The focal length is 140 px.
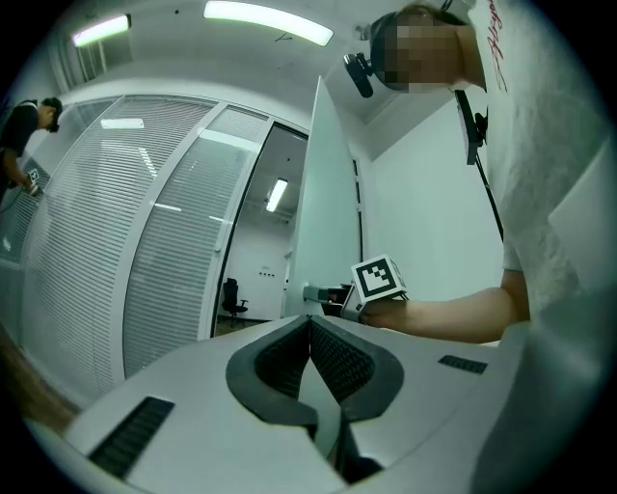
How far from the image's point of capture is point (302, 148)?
2.55 metres

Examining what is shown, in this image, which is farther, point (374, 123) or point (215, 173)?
point (374, 123)

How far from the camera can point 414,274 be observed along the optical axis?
2.720ft

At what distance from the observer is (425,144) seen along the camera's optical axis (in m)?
0.84

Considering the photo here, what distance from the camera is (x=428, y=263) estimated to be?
2.482 feet

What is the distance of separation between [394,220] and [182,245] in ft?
4.49

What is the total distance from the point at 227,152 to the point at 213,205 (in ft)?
1.23

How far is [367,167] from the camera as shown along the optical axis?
134.5 centimetres

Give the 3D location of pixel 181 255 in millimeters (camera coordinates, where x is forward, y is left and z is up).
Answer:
(523, 557, -41)

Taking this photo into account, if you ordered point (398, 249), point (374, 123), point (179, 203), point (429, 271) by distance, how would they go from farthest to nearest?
point (374, 123), point (398, 249), point (429, 271), point (179, 203)

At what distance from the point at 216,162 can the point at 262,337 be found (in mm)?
951

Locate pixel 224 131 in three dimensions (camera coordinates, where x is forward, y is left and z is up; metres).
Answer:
(0.749, 0.565, 0.770)

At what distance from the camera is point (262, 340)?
0.07m

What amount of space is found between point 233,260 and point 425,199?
13.645ft

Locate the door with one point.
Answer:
[322, 194]

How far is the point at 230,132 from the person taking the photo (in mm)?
770

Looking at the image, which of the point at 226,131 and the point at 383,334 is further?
the point at 226,131

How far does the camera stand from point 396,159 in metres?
1.11
